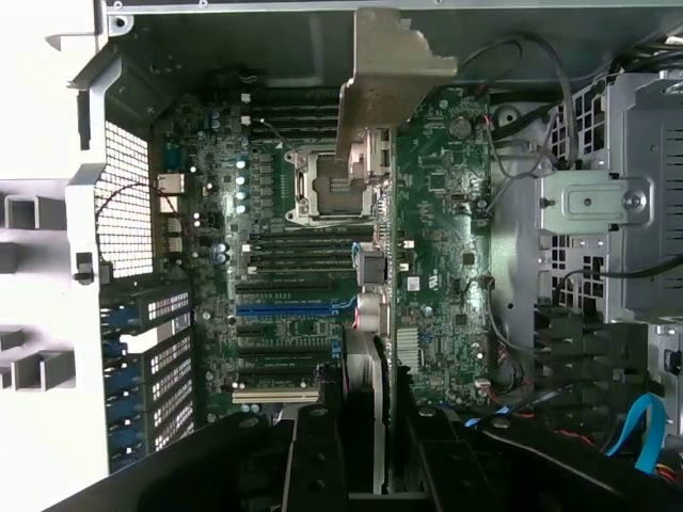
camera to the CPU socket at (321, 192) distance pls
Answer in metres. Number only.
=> 0.394
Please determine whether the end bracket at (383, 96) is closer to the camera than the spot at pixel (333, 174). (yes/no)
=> Yes.
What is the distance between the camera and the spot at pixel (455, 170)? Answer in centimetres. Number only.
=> 39.6
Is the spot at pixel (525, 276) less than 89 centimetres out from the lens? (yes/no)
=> Yes.
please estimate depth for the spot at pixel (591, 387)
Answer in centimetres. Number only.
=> 32.9
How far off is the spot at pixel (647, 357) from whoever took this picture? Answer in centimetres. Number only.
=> 32.6
